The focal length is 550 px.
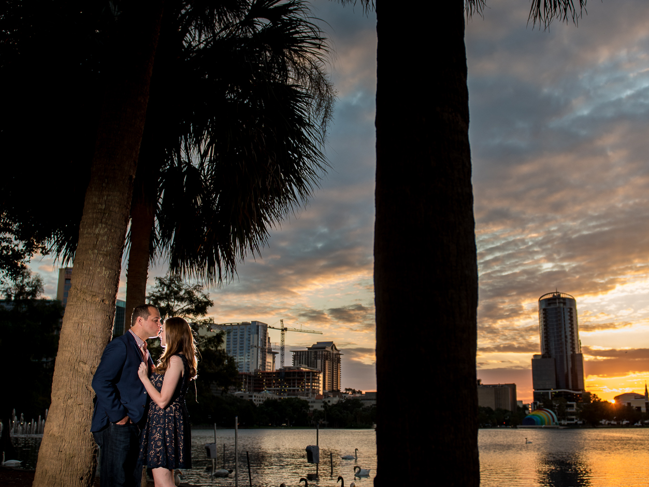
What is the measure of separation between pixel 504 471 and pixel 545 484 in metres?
7.03

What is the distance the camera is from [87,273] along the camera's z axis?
4468 millimetres

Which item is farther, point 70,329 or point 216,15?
point 216,15

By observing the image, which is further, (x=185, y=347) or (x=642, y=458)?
(x=642, y=458)

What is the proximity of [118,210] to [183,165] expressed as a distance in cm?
278

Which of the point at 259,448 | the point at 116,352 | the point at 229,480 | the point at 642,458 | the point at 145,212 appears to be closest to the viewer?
the point at 116,352

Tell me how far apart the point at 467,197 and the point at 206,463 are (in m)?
31.6

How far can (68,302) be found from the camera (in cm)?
445

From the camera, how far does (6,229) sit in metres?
9.55

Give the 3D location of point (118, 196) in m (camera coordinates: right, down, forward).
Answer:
(-1.70, -0.39, 4.68)

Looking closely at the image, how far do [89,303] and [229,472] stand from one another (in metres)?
18.3

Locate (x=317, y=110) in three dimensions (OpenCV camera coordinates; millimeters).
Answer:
(-78, -1690, 7137)

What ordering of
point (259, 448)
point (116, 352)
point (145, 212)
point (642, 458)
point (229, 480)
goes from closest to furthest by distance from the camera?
point (116, 352), point (145, 212), point (229, 480), point (642, 458), point (259, 448)

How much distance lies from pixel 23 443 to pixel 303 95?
43036mm

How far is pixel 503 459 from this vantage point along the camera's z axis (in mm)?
40098

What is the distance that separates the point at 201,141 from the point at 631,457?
45.6 m

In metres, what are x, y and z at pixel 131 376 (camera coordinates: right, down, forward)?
(-1.41, 0.98, 4.08)

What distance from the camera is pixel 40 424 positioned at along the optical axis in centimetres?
7006

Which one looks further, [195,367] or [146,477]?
[146,477]

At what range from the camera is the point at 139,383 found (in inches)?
161

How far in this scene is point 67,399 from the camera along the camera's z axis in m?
4.23

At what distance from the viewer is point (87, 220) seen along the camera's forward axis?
459 cm

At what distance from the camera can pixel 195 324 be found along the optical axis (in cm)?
1932
